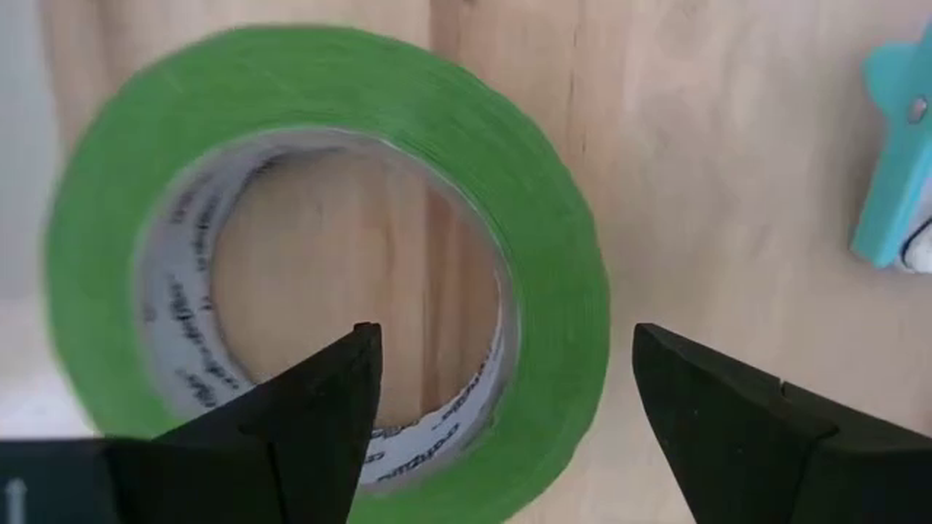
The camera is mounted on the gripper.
| the blue stapler remover near (891,242) left-right relation to gripper | Right. |
| lateral move to align with the green tape roll near (267,92) | 49 mm left. |
| fingers-to-green tape roll near (267,92) vertical offset, tool frame | 56 mm up. |
